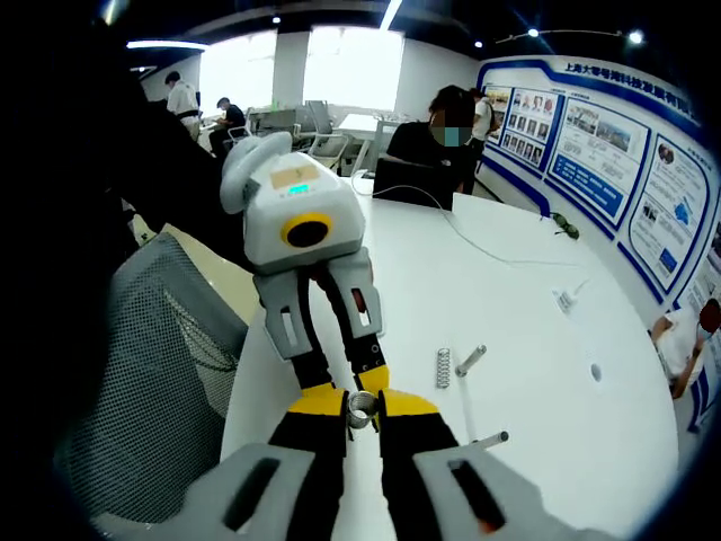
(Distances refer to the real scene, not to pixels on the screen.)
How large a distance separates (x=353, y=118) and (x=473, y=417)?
10.996 ft

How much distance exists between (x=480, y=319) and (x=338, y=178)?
12.50 inches

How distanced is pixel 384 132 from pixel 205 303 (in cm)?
146.1

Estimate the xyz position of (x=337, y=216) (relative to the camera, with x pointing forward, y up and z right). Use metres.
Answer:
(0.123, 0.033, -0.014)

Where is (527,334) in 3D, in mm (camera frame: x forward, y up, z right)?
(323, -93, 274)

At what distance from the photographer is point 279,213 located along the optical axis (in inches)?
4.19

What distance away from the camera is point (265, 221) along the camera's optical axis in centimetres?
10.7

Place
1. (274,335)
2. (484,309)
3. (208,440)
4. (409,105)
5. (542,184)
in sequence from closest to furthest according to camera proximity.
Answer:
(274,335) → (208,440) → (484,309) → (542,184) → (409,105)

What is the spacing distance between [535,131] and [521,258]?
117.96 inches

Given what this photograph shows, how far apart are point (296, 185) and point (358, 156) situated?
2076 mm

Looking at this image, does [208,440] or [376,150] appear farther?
[376,150]

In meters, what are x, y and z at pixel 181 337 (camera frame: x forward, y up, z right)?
(0.194, -0.063, -0.196)

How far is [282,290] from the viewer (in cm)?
15.4

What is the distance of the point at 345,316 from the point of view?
15.8 centimetres

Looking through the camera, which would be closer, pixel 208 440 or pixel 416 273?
pixel 208 440

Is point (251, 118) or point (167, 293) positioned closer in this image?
point (167, 293)

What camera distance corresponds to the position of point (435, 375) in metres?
0.264

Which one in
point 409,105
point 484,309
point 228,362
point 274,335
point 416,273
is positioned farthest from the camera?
point 409,105

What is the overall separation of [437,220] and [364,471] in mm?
546

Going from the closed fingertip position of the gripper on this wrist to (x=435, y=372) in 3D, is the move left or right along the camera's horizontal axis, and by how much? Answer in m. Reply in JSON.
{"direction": "right", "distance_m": 0.083}

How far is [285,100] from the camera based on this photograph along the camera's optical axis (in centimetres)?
339.0

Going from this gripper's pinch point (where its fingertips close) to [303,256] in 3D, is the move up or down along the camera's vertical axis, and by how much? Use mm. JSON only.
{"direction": "up", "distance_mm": 76}

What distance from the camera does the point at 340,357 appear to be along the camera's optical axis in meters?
0.271

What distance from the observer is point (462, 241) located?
50.6 cm

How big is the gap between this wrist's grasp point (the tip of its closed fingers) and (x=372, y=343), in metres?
0.033

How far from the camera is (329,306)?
0.328 meters

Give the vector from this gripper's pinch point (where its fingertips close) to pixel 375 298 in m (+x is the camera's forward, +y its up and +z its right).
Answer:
(0.037, 0.048, 0.004)
